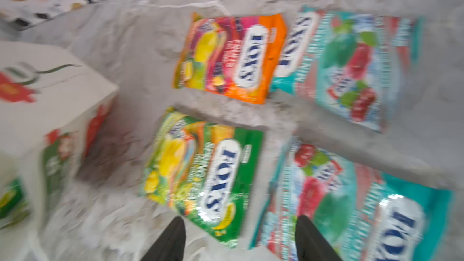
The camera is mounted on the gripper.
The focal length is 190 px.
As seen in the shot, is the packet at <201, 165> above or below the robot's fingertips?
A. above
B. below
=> A. above
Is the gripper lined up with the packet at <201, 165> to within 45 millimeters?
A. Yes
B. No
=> B. No
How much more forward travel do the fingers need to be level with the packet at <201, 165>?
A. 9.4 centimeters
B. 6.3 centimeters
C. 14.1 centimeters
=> C. 14.1 centimeters
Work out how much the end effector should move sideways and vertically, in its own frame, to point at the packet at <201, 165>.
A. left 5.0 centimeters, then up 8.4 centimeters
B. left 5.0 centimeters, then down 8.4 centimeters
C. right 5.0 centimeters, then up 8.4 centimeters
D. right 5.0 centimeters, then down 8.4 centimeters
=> B. left 5.0 centimeters, then down 8.4 centimeters
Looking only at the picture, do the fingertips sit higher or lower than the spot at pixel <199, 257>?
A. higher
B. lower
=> A. higher
